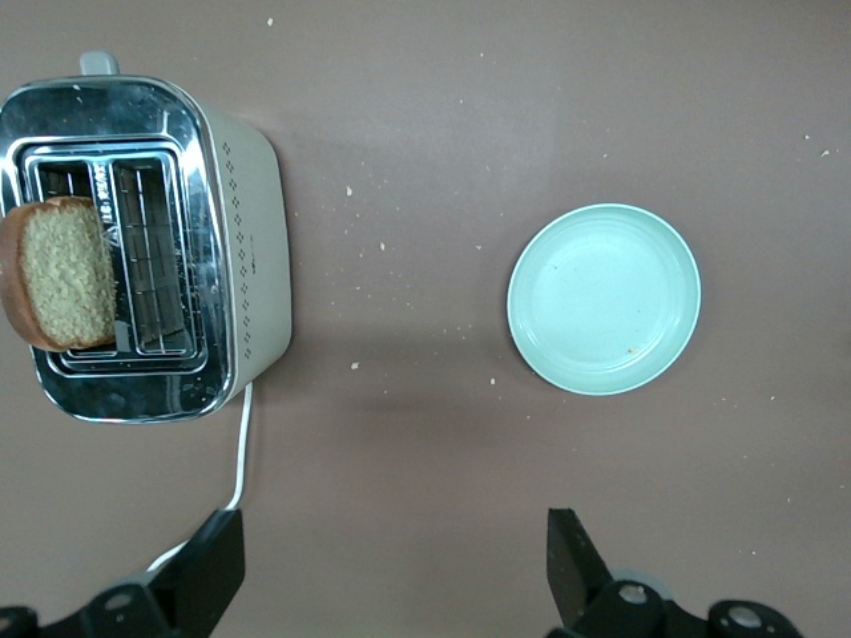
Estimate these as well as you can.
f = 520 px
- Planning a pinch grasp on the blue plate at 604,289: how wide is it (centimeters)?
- Something like 19.6 centimeters.
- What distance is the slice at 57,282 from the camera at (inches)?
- It's about 13.5 inches away.
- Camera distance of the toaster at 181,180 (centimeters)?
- It's 35.0 centimeters away.
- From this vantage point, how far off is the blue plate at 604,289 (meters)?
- Roughly 0.536 meters from the viewpoint.
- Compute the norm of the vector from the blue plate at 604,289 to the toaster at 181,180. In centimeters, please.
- I'd say 40.2 centimeters.
